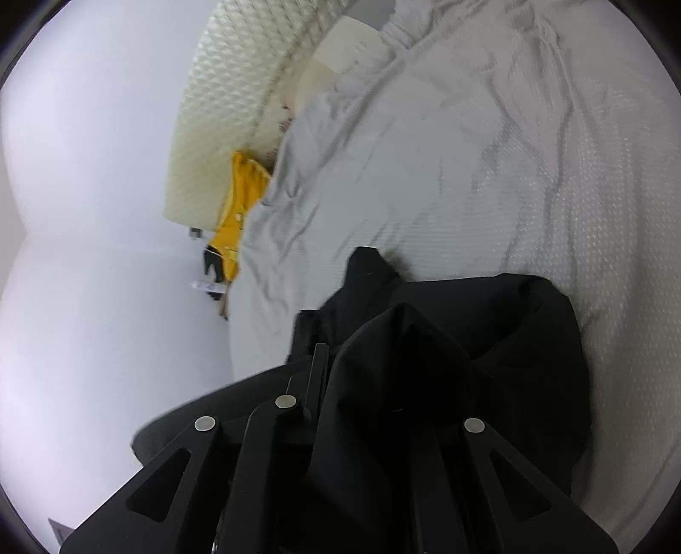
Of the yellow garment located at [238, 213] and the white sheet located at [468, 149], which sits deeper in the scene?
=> The yellow garment.
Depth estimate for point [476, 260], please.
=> 9.1 inches.
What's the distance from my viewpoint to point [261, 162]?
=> 41.7 inches.
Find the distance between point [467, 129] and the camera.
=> 9.3 inches.
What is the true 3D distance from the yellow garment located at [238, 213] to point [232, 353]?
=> 25.2 inches.
